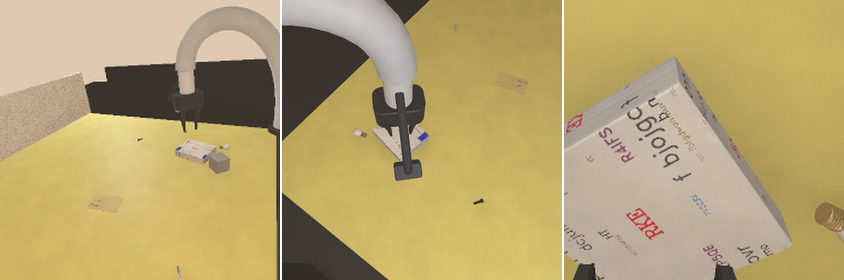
Q: does the box at (x=645, y=190) exceed 12 cm in distance from the camera
A: yes
Q: i need the depth for the surface at (x=599, y=196)
Measure in cm.
A: 18.1 cm
Q: how far away is the surface at (x=599, y=196) from the box at (x=645, y=190)
Measure in cm.
A: 2.0 cm
Q: Could you figure out which of the surface at (x=823, y=5) and the surface at (x=703, y=244) is farther away?
A: the surface at (x=703, y=244)
Q: how far apart the surface at (x=823, y=5) and the surface at (x=703, y=244)
Measure in cm.
A: 11.6 cm
Q: Camera-to-surface at (x=604, y=103) range in cm?
A: 17.6 cm
